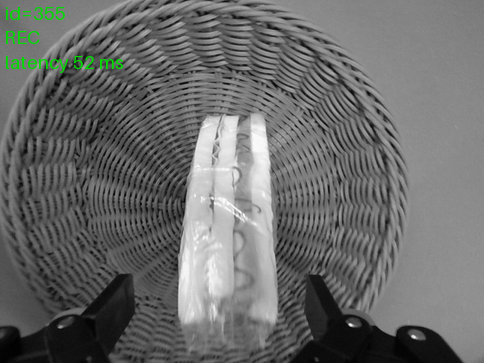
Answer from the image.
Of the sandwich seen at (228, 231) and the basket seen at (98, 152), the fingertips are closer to the sandwich.
